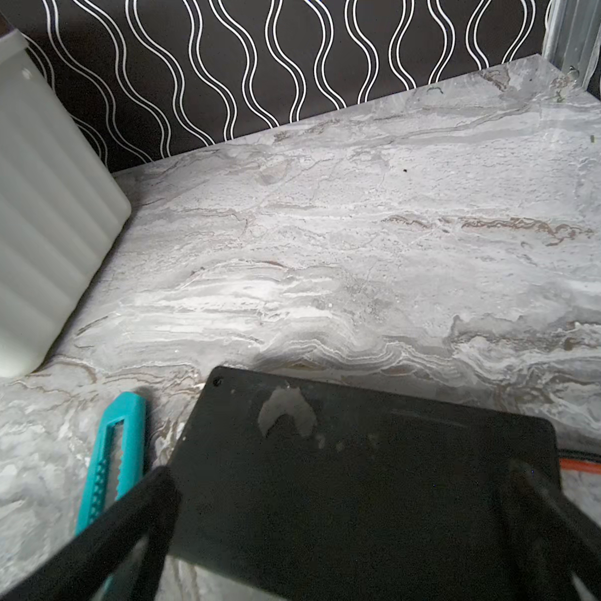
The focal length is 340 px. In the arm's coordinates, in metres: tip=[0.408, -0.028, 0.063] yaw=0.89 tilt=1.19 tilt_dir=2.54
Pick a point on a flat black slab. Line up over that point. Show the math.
Flat black slab: pixel (371, 441)
Spot straight below the gripper: (360, 507)
Gap right in the picture ~ 0.004 m
Gap up in the picture ~ 0.020 m
Picture right, in the arm's axes = (cos(yaw), sin(yaw)) = (cos(0.89), sin(0.89)) = (0.629, 0.777)
Picture up, in the arm's axes = (-sin(yaw), cos(yaw)) = (-0.777, 0.629)
Move = gap right * picture right + gap up * picture up = 0.004 * (0.629, 0.777) + 0.020 * (-0.777, 0.629) = (-0.013, 0.016) m
Target = tip + move = (0.408, -0.028) + (-0.013, 0.016) = (0.395, -0.012) m
Distance to move = sqrt((-0.013)**2 + 0.016**2) = 0.021 m
Lined up before moving (within 0.02 m)? 0.021 >= 0.02, so no
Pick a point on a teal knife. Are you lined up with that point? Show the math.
Teal knife: pixel (117, 457)
Spot straight below the gripper: (360, 507)
Gap right in the picture ~ -0.126 m
Gap up in the picture ~ 0.028 m
Picture right, in the arm's axes = (cos(yaw), sin(yaw)) = (cos(0.89), sin(0.89)) = (0.629, 0.777)
Picture up, in the arm's axes = (-sin(yaw), cos(yaw)) = (-0.777, 0.629)
Move = gap right * picture right + gap up * picture up = -0.126 * (0.629, 0.777) + 0.028 * (-0.777, 0.629) = (-0.101, -0.080) m
Target = tip + move = (0.408, -0.028) + (-0.101, -0.080) = (0.307, -0.108) m
Distance to move = sqrt((-0.101)**2 + (-0.080)**2) = 0.129 m
Lined up (within 0.02 m)? 0.129 >= 0.02, so no
